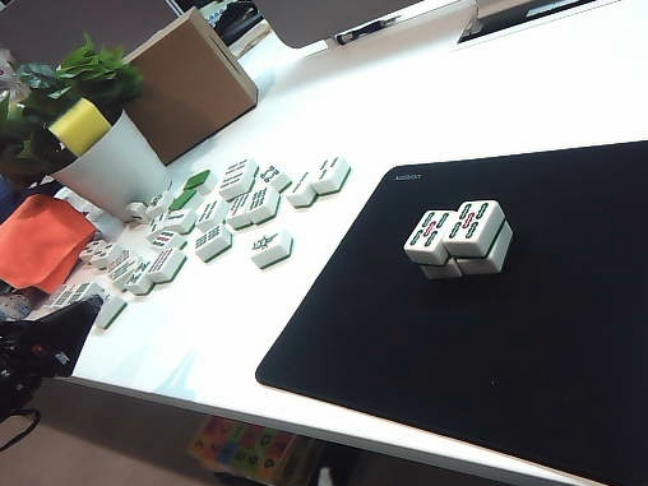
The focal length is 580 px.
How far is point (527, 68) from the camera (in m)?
0.661
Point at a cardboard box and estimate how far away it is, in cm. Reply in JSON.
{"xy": [199, 89], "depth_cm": 105.0}
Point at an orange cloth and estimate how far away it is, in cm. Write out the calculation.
Pixel: (35, 249)
Edges: (9, 283), (63, 202)
Span in pixels = sqrt((63 - 9)**2 + (283 - 202)**2) = 97 px
True span ~ 16.3 cm
Depth = focal length * true span / span in pixels = 580 * 16.3 / 97 = 97.5 cm
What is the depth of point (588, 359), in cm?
37.5
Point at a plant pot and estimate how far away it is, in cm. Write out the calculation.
Pixel: (120, 172)
Edges: (89, 200), (150, 145)
Span in pixels = sqrt((150 - 89)**2 + (200 - 145)**2) = 82 px
True span ~ 13.4 cm
Depth = focal length * true span / span in pixels = 580 * 13.4 / 82 = 94.8 cm
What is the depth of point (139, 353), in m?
0.691
